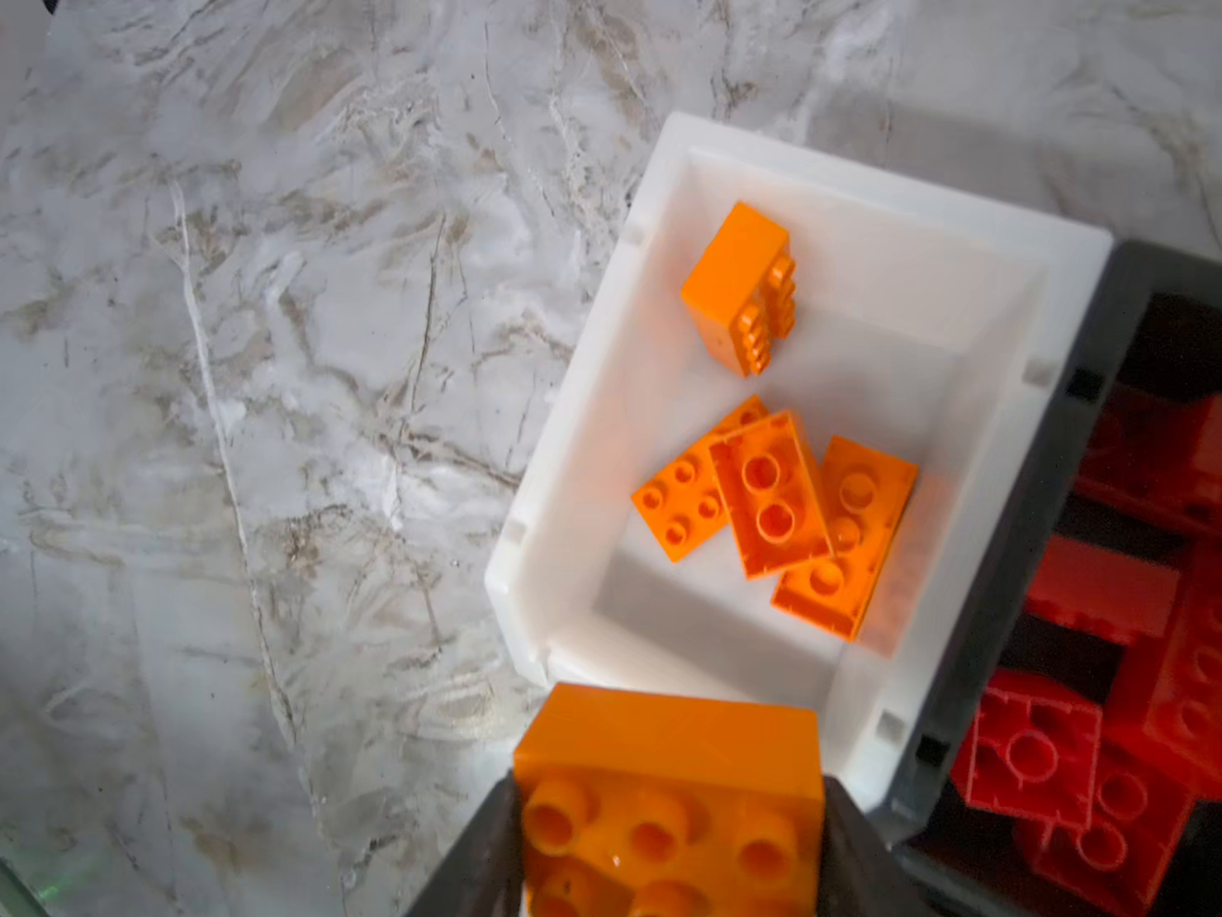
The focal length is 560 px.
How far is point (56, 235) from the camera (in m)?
0.335
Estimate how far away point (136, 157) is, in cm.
32.2
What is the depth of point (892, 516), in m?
0.201
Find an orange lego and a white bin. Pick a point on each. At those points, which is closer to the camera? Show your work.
Orange lego: pixel (671, 820), depth ~ 8.0 cm
White bin: pixel (946, 283), depth ~ 16.4 cm
Depths: 8.0 < 16.4
Answer: orange lego
